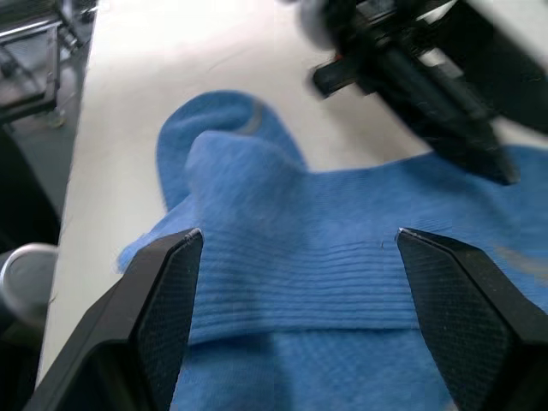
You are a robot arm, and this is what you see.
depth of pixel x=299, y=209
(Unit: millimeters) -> Looks like 153 millimeters.
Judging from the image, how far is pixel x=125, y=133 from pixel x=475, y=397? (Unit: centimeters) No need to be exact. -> My estimate is 23 centimeters.
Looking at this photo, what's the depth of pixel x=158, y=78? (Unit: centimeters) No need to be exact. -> 26 centimeters from the camera.
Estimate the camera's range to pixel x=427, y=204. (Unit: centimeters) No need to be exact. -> 15 centimeters or so.
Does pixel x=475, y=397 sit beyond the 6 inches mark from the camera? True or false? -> False
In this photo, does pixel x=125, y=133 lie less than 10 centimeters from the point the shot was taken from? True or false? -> False
